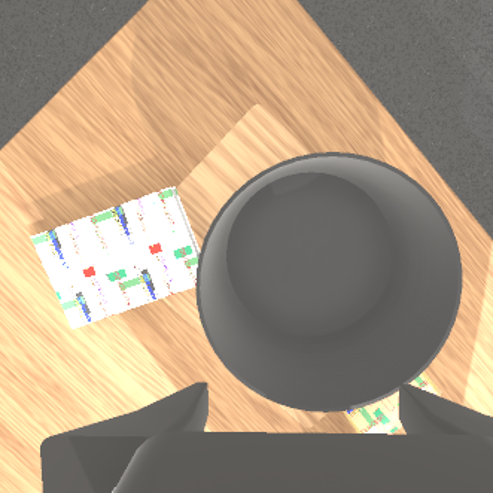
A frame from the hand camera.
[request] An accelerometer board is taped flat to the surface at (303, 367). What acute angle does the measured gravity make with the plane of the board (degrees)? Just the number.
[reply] 4
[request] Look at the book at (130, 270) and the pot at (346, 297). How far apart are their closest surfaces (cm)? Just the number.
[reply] 1.7
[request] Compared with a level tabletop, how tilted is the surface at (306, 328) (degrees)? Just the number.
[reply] 3
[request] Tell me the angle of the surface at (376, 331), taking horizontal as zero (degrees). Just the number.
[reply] 84
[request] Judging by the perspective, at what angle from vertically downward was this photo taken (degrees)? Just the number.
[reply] 9
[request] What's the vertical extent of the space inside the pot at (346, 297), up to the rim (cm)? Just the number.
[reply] 16.5
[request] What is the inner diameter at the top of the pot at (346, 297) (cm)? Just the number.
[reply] 23.8
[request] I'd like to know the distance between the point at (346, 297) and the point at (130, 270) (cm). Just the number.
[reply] 27.6
